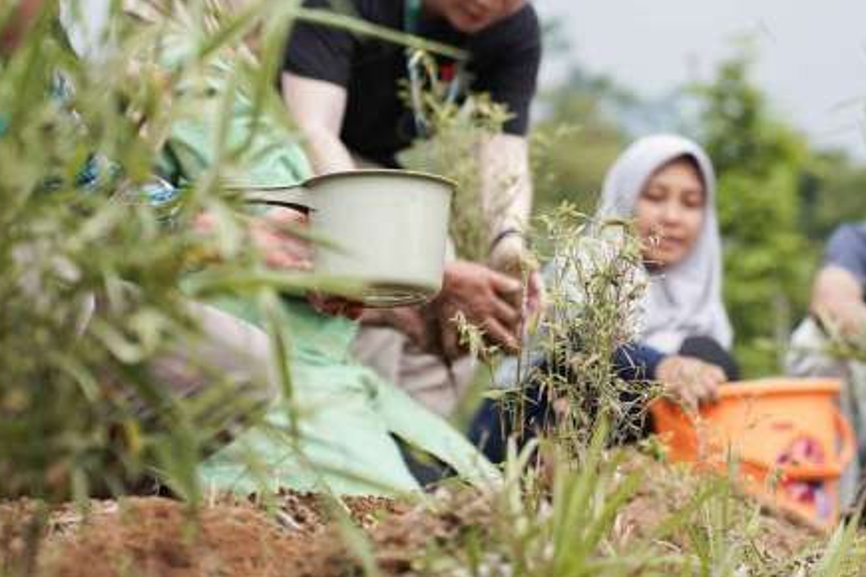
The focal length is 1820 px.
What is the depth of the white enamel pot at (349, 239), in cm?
253.5
